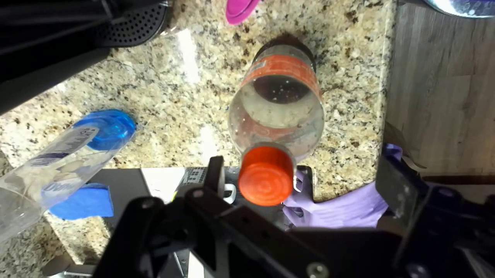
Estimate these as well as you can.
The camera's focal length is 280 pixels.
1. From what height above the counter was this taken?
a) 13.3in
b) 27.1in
a
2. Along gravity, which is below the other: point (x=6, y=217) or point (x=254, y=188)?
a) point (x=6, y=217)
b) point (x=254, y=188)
a
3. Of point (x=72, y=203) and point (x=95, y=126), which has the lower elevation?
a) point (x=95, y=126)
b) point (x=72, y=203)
b
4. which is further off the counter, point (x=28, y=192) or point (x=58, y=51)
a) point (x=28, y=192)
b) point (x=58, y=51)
a
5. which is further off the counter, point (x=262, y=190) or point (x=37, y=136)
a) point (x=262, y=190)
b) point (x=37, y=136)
a
